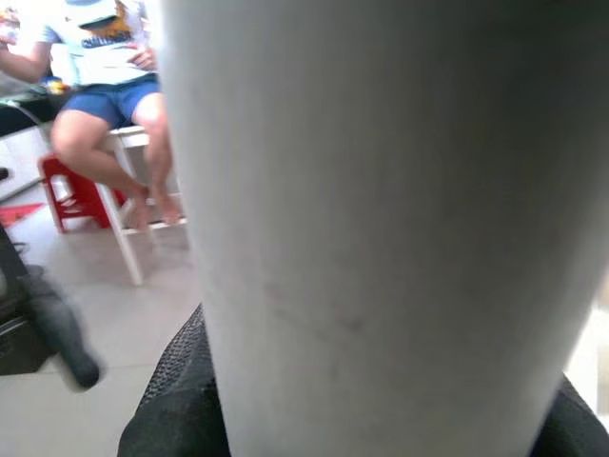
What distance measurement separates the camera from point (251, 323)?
6.1cm

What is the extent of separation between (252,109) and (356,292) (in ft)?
0.092

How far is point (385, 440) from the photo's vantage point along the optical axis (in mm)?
65

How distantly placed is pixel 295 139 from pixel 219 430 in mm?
52

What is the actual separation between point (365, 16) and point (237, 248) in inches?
1.35

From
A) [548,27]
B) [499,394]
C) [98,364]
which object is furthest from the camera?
[98,364]

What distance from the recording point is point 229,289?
2.39 inches

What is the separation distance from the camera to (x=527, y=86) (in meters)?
0.042

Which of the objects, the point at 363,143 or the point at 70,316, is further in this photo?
the point at 70,316

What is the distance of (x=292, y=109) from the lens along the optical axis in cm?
4.6

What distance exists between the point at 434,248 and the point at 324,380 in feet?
0.091

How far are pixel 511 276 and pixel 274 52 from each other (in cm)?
4.2

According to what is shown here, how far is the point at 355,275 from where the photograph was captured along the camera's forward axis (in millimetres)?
53

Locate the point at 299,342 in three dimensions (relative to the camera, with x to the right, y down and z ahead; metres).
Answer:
(-0.001, 0.018, 0.059)

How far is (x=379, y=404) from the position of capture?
0.062 metres

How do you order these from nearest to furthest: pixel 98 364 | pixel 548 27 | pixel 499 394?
pixel 548 27, pixel 499 394, pixel 98 364

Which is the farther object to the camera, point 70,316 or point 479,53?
point 70,316

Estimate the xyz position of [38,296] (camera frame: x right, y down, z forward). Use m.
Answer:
(-0.128, 0.035, 0.185)

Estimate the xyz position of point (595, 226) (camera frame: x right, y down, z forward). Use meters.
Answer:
(0.039, 0.000, 0.051)

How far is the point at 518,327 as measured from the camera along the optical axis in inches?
2.19

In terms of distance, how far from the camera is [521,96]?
43 mm
